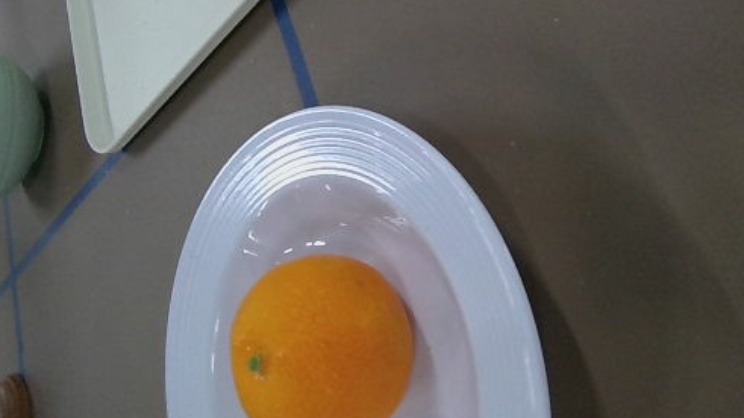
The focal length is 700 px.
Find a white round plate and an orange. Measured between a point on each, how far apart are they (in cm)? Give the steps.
White round plate: pixel (332, 179), depth ≈ 28.9 cm
Orange: pixel (321, 346), depth ≈ 24.6 cm
Difference across the image ≈ 5.5 cm
Depth difference = 28.9 − 24.6 = 4.3 cm
Straight-line distance = √(difference across the image² + depth difference²) = √(5.5² + 4.3²) = 7.0 cm
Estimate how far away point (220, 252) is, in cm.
33.6
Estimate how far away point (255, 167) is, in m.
0.319
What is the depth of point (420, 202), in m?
0.255
